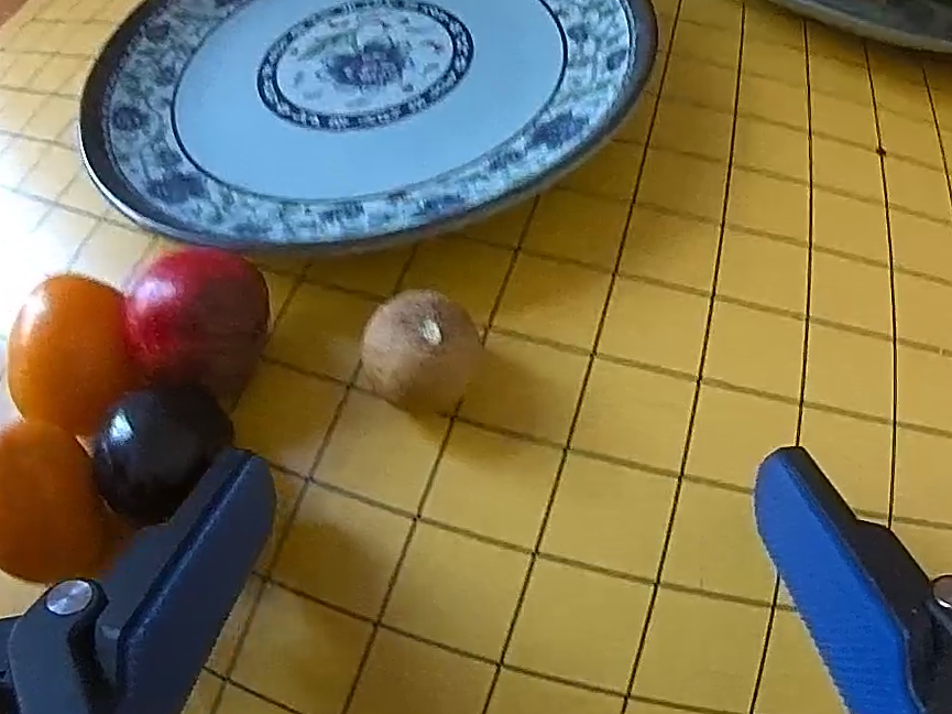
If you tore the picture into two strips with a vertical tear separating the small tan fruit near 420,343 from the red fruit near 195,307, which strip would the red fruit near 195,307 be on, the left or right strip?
Left

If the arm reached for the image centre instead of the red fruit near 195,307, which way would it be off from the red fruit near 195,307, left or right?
Right

